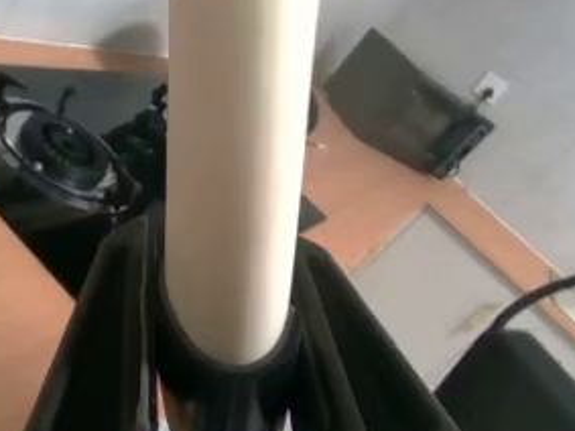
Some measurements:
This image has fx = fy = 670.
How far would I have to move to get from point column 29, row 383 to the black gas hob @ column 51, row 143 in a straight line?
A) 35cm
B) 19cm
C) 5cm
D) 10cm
A) 35cm
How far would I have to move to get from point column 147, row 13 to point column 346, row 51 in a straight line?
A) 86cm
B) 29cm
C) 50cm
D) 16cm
A) 86cm
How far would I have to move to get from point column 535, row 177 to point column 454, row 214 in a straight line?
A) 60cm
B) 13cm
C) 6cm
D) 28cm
D) 28cm
